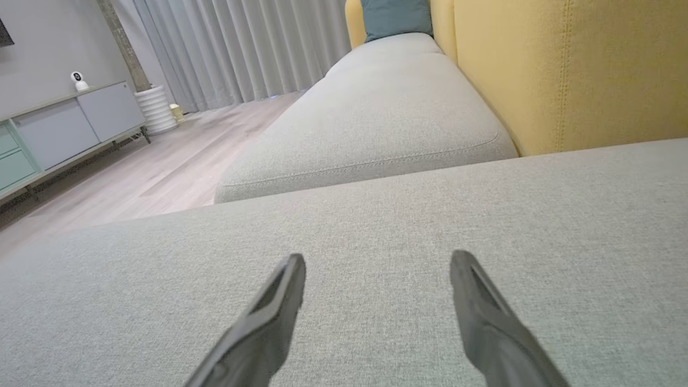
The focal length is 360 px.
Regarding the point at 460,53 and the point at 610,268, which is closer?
the point at 610,268

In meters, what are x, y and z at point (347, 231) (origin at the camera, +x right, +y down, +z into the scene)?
(0.003, 0.033, 0.312)

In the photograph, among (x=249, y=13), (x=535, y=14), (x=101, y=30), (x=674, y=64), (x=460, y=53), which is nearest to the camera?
(x=674, y=64)

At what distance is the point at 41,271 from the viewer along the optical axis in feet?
1.37

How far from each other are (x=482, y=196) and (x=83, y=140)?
2847mm

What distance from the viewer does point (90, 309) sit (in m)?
0.31

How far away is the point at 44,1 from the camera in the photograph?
2.68 metres

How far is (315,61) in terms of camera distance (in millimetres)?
3630

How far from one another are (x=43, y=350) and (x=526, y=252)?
0.36 meters

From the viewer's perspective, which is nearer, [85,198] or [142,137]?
[85,198]

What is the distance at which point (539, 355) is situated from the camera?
65mm

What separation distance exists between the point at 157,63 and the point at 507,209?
13.564 ft

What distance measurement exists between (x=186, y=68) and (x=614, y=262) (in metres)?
4.16

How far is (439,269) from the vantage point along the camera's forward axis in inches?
9.28

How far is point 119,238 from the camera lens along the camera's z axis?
44.7 cm

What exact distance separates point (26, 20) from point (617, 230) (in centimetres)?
343.1

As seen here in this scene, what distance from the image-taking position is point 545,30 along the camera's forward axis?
475 millimetres

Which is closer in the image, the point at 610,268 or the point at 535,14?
the point at 610,268

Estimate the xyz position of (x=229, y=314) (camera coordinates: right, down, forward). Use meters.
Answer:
(-0.079, 0.085, 0.249)

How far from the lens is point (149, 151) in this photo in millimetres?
2737

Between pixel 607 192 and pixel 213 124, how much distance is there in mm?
3207

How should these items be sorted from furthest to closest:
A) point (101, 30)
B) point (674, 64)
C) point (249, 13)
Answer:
1. point (249, 13)
2. point (101, 30)
3. point (674, 64)

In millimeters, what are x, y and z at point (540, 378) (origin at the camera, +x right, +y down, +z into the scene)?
(36, 34, 60)
